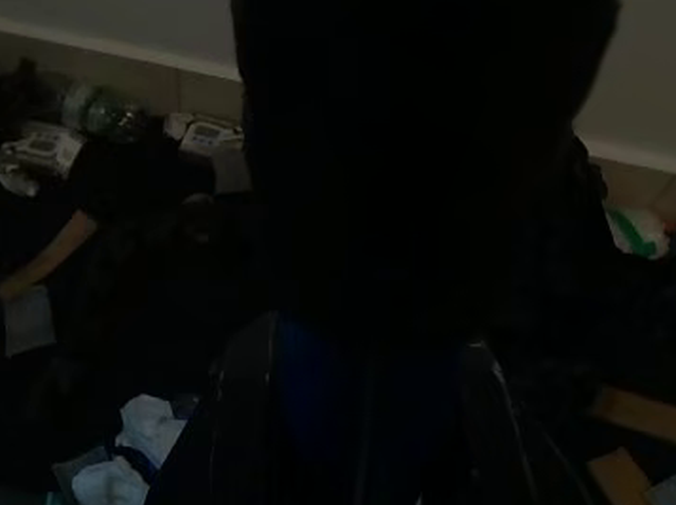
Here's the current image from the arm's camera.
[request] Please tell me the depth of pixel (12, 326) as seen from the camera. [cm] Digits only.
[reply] 73.7
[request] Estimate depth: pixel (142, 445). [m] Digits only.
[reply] 0.684
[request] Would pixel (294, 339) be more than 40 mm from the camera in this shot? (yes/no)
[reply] yes
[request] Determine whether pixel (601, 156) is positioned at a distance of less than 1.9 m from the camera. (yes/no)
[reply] yes
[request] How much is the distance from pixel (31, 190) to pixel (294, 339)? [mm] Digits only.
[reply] 834
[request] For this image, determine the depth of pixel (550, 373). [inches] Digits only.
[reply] 29.2
